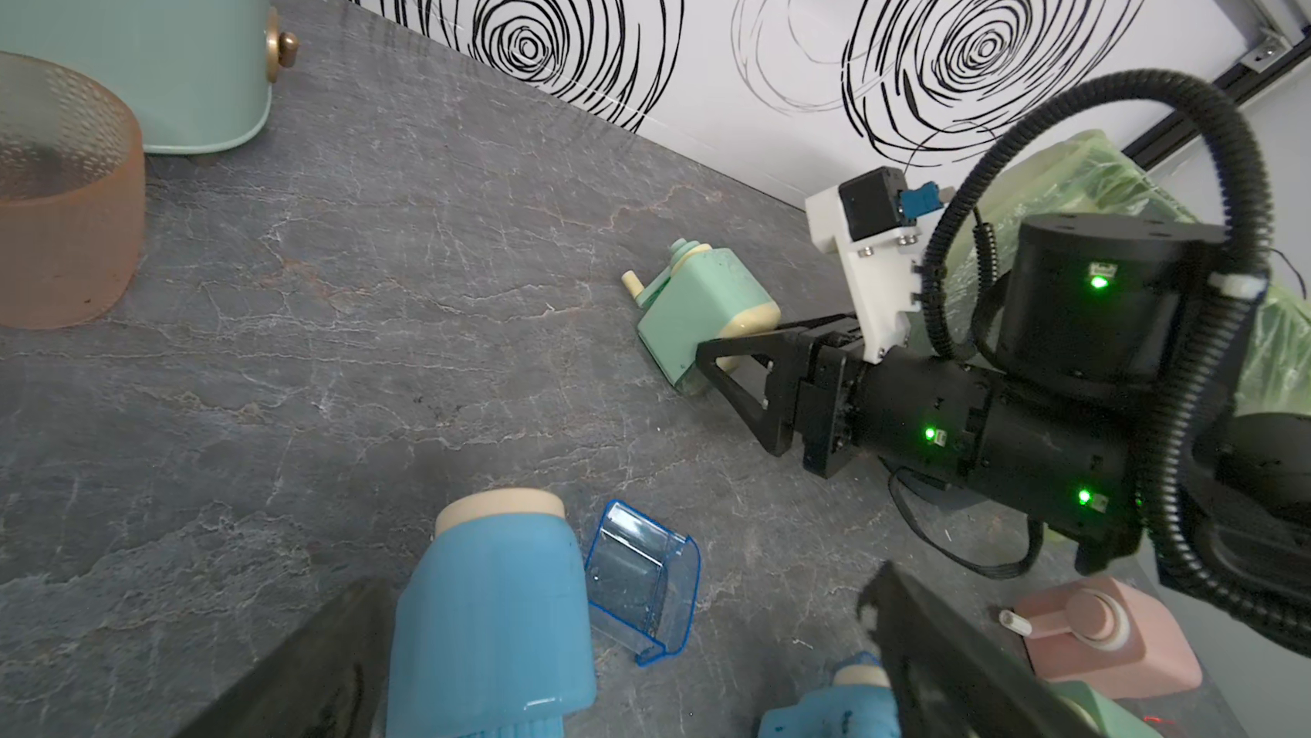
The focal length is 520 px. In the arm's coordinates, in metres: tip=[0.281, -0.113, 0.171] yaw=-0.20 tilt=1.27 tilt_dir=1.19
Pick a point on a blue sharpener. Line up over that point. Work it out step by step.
Blue sharpener: pixel (490, 606)
Where the gripper would land: (478, 680)
Offset right in the picture ~ 0.001 m
Offset up in the picture ~ 0.017 m
Picture right, in the arm's axes = (cos(yaw), sin(yaw)) = (cos(-0.20), sin(-0.20)) = (0.980, -0.199)
Picture up, in the arm's axes = (-sin(yaw), cos(yaw)) = (0.199, 0.980)
Move = offset right * picture right + offset up * picture up = 0.001 * (0.980, -0.199) + 0.017 * (0.199, 0.980) = (0.004, 0.016) m
New position = tip + move = (0.281, -0.113) + (0.004, 0.016) = (0.285, -0.097) m
Distance to move = sqrt(0.004**2 + 0.016**2) = 0.016 m
Lined up to begin with (within 0.02 m)? 0.016 < 0.02, so yes
